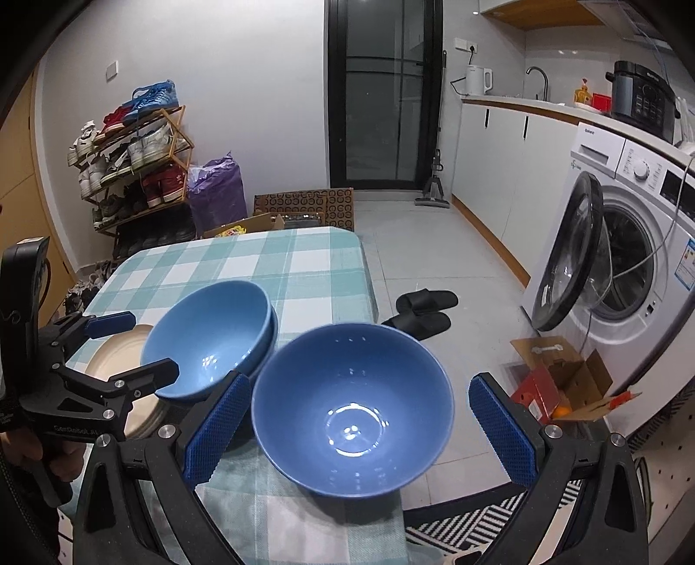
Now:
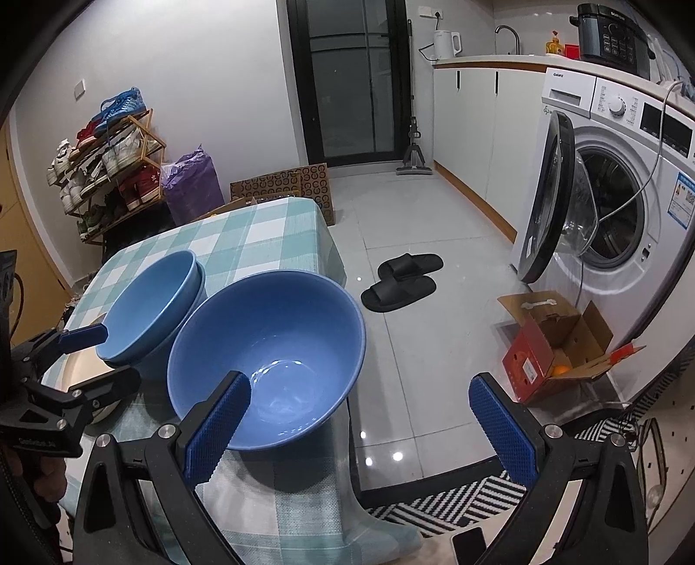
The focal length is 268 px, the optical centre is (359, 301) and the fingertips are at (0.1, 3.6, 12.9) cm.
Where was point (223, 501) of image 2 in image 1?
[289, 534]
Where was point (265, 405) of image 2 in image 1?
[335, 446]
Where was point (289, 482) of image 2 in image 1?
[360, 514]
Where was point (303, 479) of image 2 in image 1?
[373, 512]
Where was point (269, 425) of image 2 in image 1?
[344, 465]
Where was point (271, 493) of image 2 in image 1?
[341, 524]
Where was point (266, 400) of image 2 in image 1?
[336, 441]
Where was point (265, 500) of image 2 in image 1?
[335, 532]
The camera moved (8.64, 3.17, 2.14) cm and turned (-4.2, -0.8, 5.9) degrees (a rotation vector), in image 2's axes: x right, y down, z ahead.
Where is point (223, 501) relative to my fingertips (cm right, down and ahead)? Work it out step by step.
In image 1: (289, 534)
Lens distortion: too large to triangulate
Depth ≈ 17.3 cm
Right of the camera ≈ -12.7 cm
Down from the camera ≈ 18.8 cm
Offset = (right, down, depth) - fingertips = (-12.7, 18.8, 17.3) - (0.1, 3.6, 12.9) = (-12.8, 15.2, 4.4) cm
If I closed now, would that point be between the fingertips? no
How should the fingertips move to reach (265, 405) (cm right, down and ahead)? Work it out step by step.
In image 1: (335, 446)
Lens distortion: too large to triangulate
Depth ≈ 24.0 cm
Right of the camera ≈ -9.4 cm
Down from the camera ≈ 10.4 cm
Offset = (right, down, depth) - fingertips = (-9.4, 10.4, 24.0) - (0.1, 3.6, 12.9) = (-9.5, 6.8, 11.1) cm
If I closed now, would that point be between the fingertips? no
